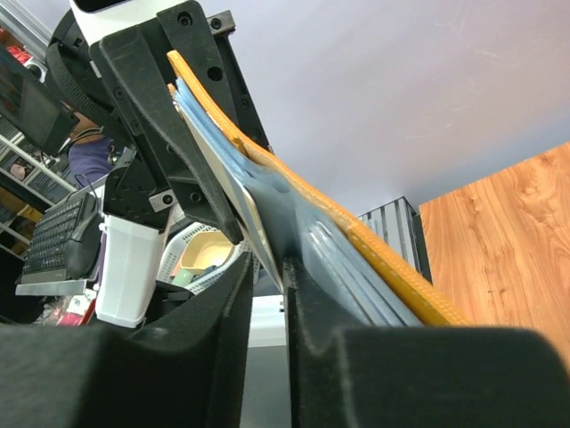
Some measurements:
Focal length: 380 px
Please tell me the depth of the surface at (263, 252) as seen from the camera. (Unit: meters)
0.140 m
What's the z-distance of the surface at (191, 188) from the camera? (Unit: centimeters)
20.9 cm
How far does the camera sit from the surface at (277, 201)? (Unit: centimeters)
11.3 cm
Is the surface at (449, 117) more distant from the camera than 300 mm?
yes
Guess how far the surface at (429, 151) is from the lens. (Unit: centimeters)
65.3 cm
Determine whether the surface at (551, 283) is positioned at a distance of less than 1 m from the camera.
yes
